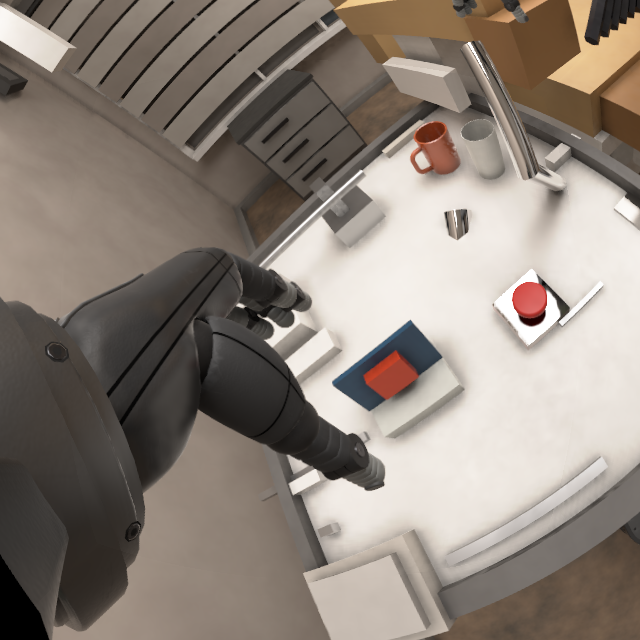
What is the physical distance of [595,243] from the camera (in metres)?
0.40

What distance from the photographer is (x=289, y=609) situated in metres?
0.71

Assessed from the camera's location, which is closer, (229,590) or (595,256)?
(595,256)

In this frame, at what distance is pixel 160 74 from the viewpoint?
1844 mm

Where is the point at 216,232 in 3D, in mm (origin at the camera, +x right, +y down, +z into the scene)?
(-768, -650, 2314)

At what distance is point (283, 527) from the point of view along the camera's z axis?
0.97 metres

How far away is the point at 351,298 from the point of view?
0.68 m

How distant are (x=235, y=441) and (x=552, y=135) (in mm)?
1281

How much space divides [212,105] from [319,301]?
2.41m

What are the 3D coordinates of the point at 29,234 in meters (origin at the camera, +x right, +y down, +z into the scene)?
(-1.049, -0.309, 0.839)

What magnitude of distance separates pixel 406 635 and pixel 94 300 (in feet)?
1.80

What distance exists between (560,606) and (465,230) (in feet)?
4.54

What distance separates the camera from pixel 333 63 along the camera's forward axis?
2314 mm

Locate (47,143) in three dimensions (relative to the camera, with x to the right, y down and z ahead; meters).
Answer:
(-1.476, -0.956, 1.174)

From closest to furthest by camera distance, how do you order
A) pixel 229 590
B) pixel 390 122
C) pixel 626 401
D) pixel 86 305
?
pixel 86 305 → pixel 626 401 → pixel 229 590 → pixel 390 122

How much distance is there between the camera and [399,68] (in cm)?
61.9

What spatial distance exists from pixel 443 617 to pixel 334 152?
8.320 feet

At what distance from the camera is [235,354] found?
0.08 m

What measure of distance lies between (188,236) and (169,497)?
1584mm

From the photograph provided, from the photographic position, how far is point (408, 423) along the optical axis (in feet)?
1.57

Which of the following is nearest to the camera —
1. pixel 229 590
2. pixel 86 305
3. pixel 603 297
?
pixel 86 305

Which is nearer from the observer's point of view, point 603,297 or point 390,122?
point 603,297

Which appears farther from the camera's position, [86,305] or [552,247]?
[552,247]
